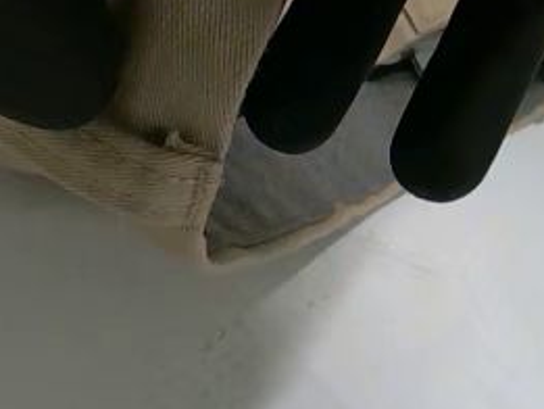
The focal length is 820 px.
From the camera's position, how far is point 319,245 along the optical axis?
0.773 feet

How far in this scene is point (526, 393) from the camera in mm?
248

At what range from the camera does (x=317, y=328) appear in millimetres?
214

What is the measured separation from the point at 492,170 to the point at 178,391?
0.638ft

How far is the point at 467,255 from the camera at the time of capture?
0.916ft

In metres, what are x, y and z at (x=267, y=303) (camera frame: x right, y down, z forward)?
(-0.001, 0.025, 0.209)

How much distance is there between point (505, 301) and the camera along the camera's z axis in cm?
27.4

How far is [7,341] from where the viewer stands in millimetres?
159

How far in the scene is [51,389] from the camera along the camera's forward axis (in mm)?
158

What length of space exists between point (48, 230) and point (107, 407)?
43 mm

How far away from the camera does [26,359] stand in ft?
0.520

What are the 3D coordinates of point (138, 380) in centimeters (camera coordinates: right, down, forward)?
(-2.8, 3.7, 17.2)

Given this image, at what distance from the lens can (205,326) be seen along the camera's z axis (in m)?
0.191

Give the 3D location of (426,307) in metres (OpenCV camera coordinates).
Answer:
(0.044, 0.030, 0.247)
